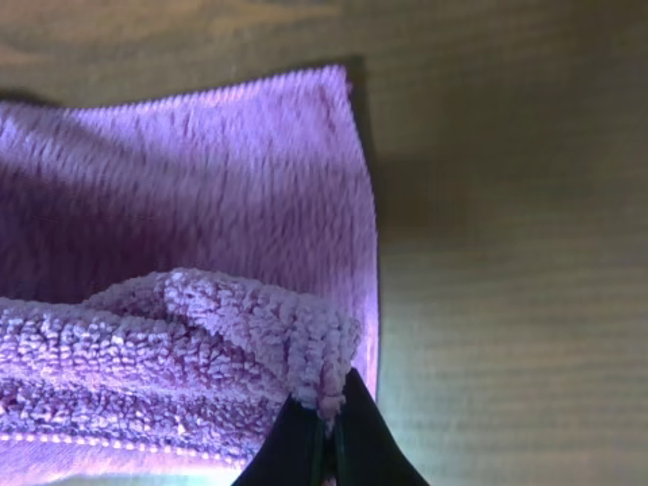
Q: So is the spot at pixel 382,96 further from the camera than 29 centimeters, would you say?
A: No.
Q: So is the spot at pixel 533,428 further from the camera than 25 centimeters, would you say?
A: No.
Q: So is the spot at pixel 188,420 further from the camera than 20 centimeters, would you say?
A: No.
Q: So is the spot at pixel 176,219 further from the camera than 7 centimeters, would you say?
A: Yes.
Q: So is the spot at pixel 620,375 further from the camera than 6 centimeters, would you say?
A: Yes.
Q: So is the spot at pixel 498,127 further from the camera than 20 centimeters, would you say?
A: No.
